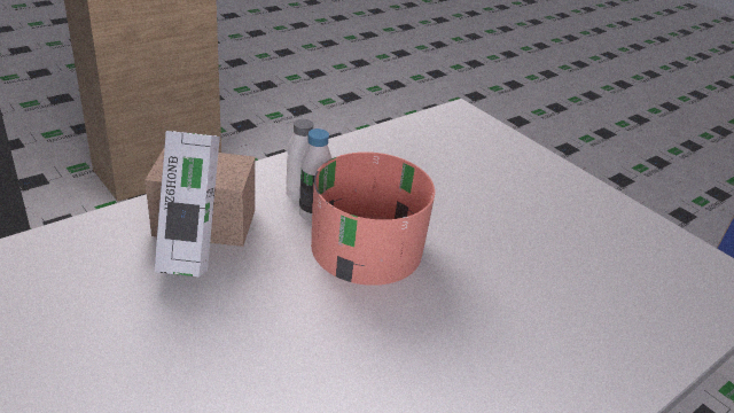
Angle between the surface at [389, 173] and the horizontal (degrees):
90 degrees
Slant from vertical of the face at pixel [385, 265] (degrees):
1 degree
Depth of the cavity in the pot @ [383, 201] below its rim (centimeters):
11 cm
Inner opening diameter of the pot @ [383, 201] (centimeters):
16 cm
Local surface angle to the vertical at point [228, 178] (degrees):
90 degrees
